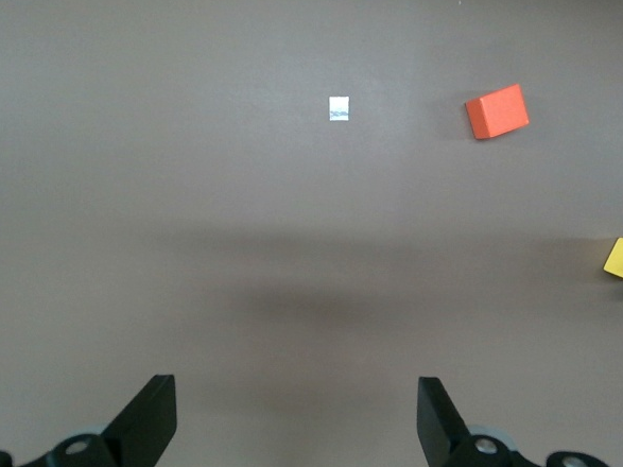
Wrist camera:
the spot at (360, 78) z distance from camera:
20.2 inches
depth reading for the spot at (70, 246):
22.0 inches
lens-to-spot at (38, 36) distance:
20.0 inches
est. distance the spot at (70, 246) to the spot at (409, 398):
20.3 inches
